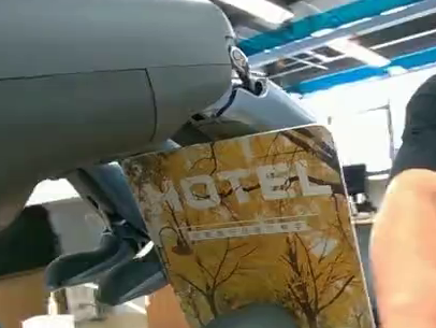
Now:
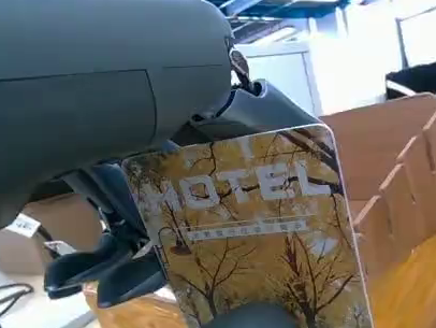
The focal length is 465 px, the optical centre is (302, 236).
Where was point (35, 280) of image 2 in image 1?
out of view
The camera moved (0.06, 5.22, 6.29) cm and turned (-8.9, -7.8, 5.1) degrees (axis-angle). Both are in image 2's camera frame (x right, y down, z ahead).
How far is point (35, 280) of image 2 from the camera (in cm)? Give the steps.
Same point in image 1: out of view, so can't triangulate
Estimated depth ~ 68.9 cm
